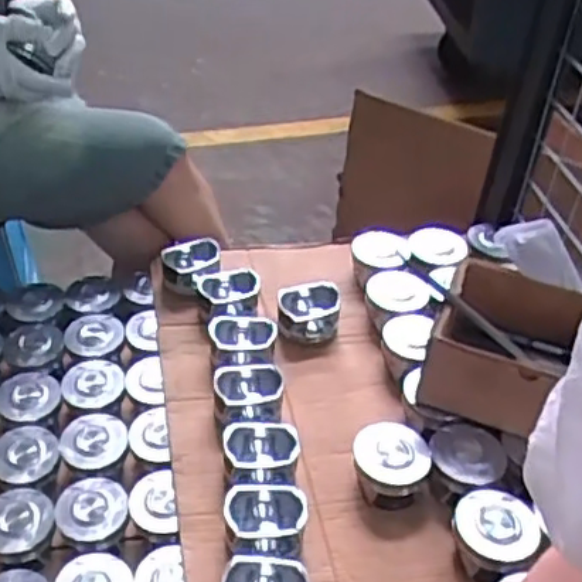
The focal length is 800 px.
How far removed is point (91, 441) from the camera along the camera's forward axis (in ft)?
2.800

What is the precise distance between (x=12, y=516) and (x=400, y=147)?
83.6 centimetres

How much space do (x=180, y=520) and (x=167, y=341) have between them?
24.8 centimetres

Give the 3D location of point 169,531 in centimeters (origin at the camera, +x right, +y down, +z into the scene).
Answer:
(-12.1, 23.9, 78.2)

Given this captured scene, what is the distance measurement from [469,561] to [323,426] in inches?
8.23

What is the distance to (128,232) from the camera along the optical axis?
1.091 m

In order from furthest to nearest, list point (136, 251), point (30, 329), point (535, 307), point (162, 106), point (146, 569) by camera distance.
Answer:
point (162, 106), point (136, 251), point (30, 329), point (535, 307), point (146, 569)

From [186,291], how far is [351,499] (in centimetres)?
33.9

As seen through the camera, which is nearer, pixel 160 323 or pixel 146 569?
pixel 146 569

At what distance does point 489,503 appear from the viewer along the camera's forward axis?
76.7cm

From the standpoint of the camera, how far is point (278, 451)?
80.8 cm

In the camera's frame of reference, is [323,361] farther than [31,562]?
Yes

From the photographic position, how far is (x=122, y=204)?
3.482ft

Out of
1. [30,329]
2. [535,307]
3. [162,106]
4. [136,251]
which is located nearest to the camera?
[535,307]

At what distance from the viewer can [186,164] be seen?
1029mm

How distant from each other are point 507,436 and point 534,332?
0.130 meters

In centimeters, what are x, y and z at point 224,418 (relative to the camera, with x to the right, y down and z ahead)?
(-7.1, 13.5, 84.5)

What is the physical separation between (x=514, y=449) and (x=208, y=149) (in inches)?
50.86

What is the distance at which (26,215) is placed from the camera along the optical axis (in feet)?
3.521

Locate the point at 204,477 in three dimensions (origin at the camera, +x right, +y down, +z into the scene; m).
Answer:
(-0.089, 0.192, 0.813)

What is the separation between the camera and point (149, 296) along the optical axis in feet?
3.356

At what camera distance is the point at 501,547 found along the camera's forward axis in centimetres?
73.4
